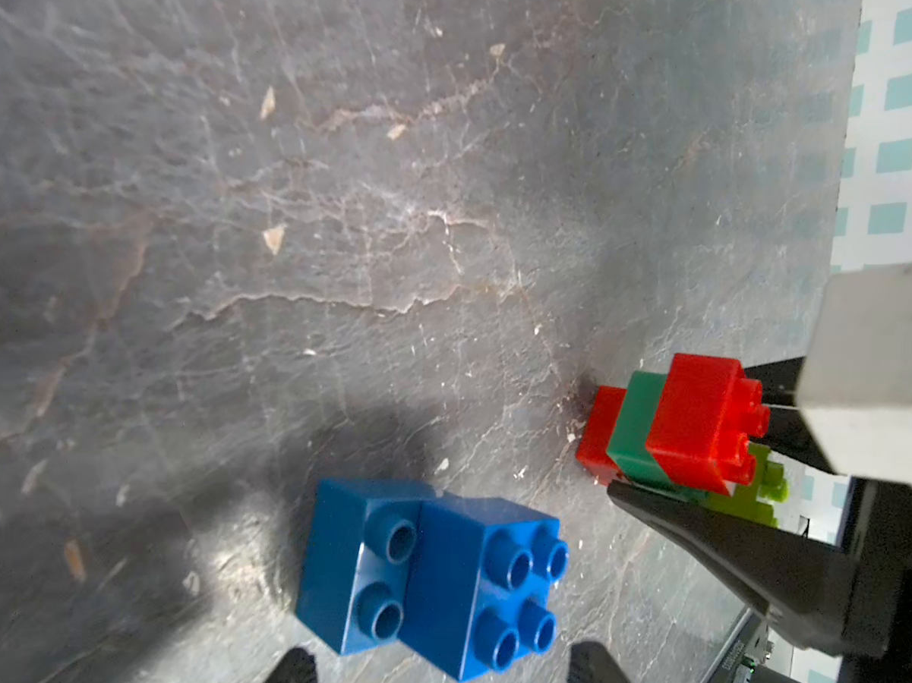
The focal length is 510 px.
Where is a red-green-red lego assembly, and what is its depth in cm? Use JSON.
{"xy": [710, 416], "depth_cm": 15.8}
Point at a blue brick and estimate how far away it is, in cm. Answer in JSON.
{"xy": [366, 514], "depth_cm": 11.0}
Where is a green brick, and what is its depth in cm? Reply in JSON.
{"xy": [629, 454], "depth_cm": 17.9}
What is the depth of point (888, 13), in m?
0.537
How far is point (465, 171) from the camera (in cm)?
14.3
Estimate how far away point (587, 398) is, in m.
0.207
